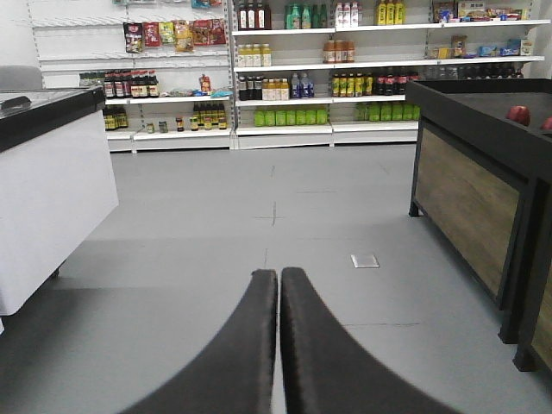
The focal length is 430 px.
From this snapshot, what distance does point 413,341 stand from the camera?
4.944 feet

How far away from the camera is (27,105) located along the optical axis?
1.370m

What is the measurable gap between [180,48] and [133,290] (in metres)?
2.831

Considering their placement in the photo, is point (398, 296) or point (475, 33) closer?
point (398, 296)

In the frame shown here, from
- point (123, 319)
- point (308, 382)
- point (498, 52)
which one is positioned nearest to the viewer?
point (308, 382)

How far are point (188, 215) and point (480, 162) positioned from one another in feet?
5.521

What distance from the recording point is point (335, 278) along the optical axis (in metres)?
1.901

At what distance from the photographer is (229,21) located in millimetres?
3979

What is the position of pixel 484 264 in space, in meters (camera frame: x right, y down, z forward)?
(0.786, 0.263, 1.608)

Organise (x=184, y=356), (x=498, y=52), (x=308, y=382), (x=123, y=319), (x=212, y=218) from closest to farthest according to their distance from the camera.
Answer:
(x=308, y=382) < (x=184, y=356) < (x=123, y=319) < (x=212, y=218) < (x=498, y=52)

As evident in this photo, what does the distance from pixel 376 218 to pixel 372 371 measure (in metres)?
2.467

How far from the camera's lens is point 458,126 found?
5.316ft

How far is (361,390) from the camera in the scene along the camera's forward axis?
0.064 meters

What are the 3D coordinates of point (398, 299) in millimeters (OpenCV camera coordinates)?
(506, 430, 1740)

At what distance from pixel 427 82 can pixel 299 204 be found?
1025mm

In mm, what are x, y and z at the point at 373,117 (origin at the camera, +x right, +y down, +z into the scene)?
(950, -735, 4106)

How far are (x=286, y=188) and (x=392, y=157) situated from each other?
1.113 m

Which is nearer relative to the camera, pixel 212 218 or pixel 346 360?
pixel 346 360

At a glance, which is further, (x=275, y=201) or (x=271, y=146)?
(x=271, y=146)

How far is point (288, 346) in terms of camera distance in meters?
0.096

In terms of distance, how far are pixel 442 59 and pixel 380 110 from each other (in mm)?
697

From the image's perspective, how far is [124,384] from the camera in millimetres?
1377

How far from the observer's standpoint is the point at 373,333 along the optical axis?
155.4cm
